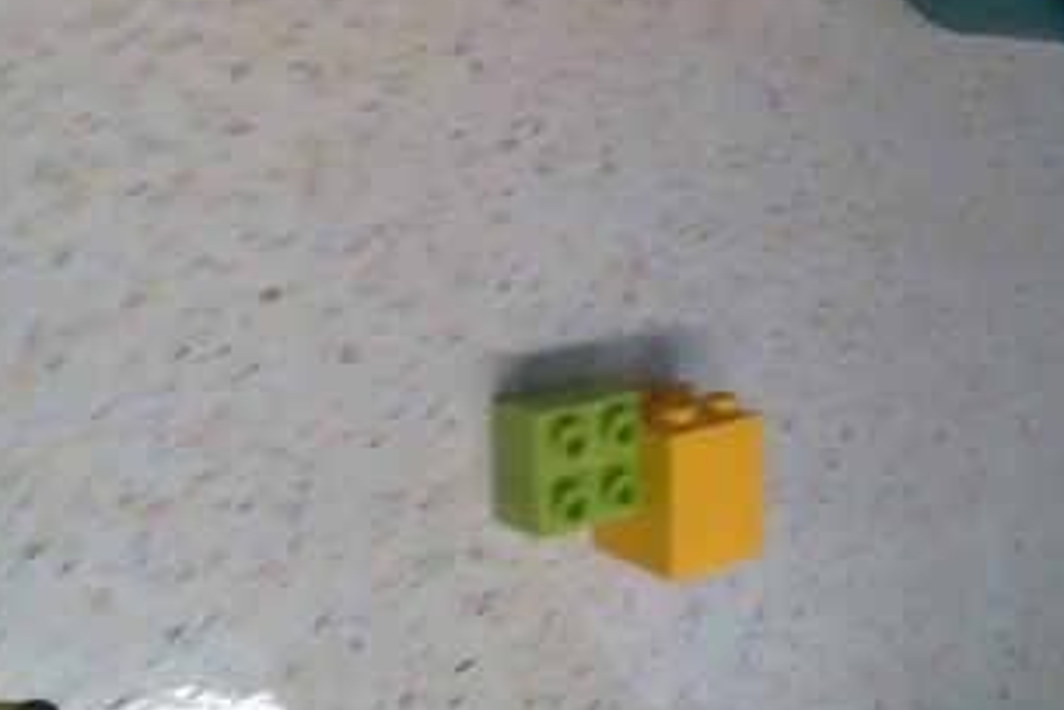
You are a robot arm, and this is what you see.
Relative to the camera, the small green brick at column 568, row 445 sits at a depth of 13 inches.
